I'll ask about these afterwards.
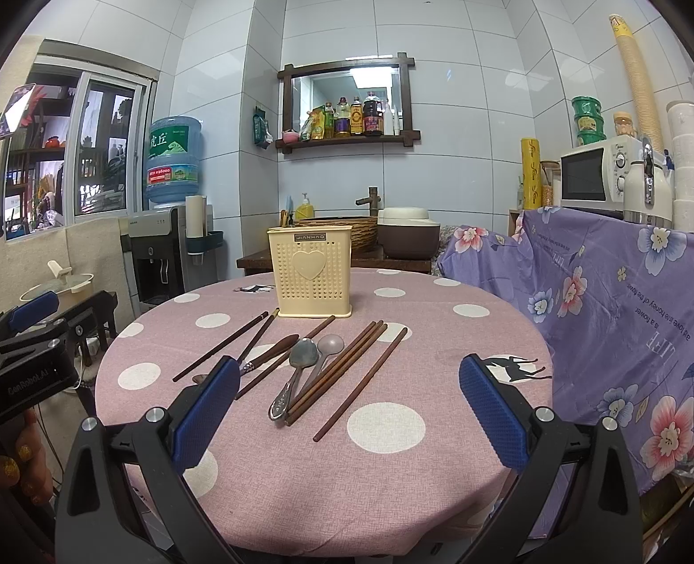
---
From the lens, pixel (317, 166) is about 139.3 cm away.
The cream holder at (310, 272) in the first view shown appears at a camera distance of 45.9 cm.
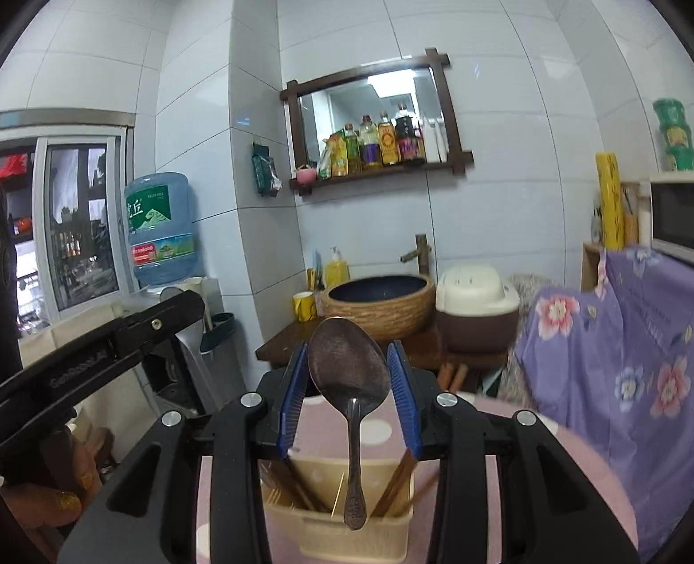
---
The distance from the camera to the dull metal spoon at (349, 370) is 12.4 cm.
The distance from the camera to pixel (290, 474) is 22.8 cm.
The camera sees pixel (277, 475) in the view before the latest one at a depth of 16.8 cm.
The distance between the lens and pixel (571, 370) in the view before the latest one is 55.4 cm.
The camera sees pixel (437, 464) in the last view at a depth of 34.3 cm.
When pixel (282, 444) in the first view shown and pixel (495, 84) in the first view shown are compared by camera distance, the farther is pixel (495, 84) in the first view shown.
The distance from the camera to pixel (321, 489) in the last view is 23.7 cm.
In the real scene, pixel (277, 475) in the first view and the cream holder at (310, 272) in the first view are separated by 33.5 cm, point to point.
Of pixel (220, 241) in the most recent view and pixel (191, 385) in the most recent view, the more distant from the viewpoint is pixel (220, 241) in the most recent view.
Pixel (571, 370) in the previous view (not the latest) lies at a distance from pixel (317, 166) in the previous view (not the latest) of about 146.4 cm.
